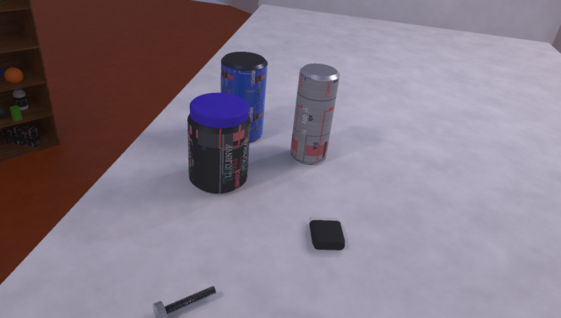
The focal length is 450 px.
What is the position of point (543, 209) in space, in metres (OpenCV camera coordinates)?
(0.350, 0.067, 0.596)

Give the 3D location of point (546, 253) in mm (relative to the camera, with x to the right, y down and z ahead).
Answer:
(311, 110, 522)

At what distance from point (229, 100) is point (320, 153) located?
0.16 m

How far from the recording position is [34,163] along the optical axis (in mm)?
2120

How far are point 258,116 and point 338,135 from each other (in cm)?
14.3

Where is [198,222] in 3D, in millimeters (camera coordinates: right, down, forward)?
(-94, 73, 513)

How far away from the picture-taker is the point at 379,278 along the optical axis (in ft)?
1.53

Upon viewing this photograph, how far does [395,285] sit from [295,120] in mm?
260

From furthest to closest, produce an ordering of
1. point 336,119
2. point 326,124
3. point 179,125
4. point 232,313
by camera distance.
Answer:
point 336,119 > point 179,125 > point 326,124 > point 232,313

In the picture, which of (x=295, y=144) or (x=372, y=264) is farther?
(x=295, y=144)

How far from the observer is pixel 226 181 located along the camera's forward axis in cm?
54.9

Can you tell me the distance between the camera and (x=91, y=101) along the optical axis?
2.71 metres

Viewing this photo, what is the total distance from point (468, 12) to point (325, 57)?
565 millimetres

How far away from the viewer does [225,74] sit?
24.37 inches

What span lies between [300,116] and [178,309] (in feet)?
0.99

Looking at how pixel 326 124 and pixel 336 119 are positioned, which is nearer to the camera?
pixel 326 124

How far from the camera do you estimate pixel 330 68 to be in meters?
0.59

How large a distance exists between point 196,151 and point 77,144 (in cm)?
200.5

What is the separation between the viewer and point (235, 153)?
21.01 inches

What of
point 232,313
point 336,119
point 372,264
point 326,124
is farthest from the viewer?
point 336,119

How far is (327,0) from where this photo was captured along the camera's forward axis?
1.36m

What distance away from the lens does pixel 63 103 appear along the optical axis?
104.89 inches
